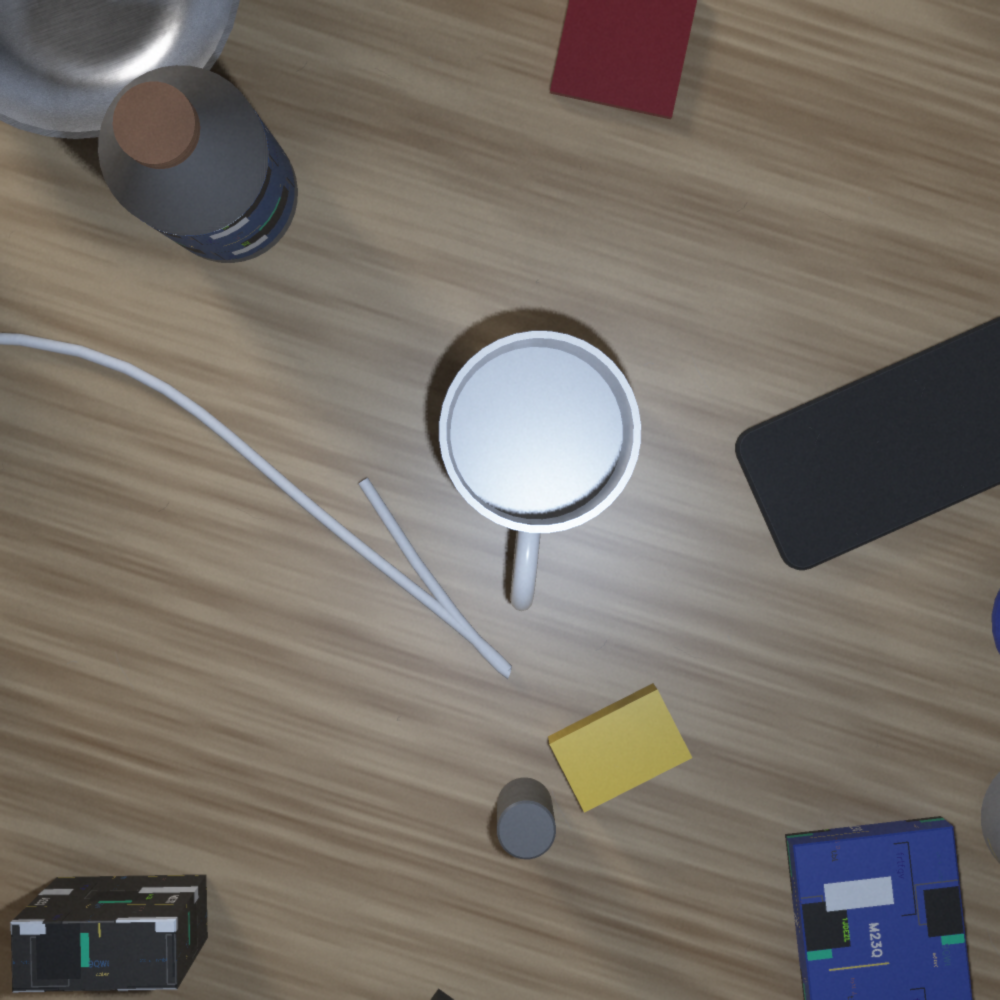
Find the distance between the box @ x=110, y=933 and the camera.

0.829 m

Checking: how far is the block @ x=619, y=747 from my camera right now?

0.892 m

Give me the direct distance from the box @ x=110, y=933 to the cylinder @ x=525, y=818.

0.183 m

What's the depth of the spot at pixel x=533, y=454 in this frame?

0.909 m

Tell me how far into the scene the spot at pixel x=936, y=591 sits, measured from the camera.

0.915 m

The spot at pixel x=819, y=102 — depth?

0.909 m

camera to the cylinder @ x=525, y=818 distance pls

0.855 m

